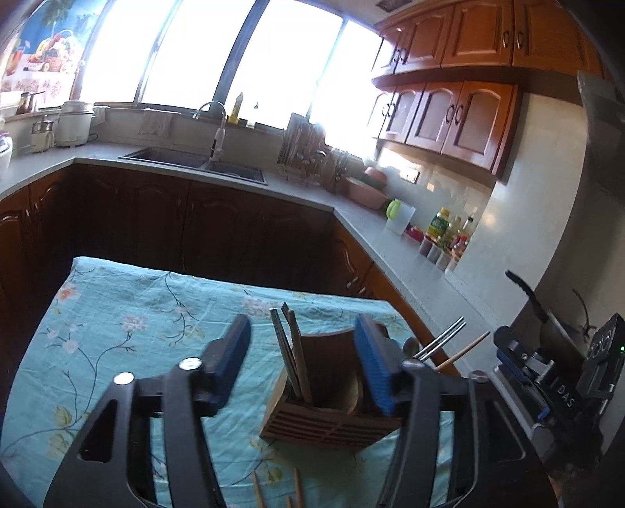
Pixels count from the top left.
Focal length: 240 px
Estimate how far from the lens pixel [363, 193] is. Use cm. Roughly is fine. 149
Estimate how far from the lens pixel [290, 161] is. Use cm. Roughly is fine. 139
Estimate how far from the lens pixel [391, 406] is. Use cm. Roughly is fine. 6
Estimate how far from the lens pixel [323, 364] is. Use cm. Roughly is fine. 23
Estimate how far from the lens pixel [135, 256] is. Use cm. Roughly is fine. 107
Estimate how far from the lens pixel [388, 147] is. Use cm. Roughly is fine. 171
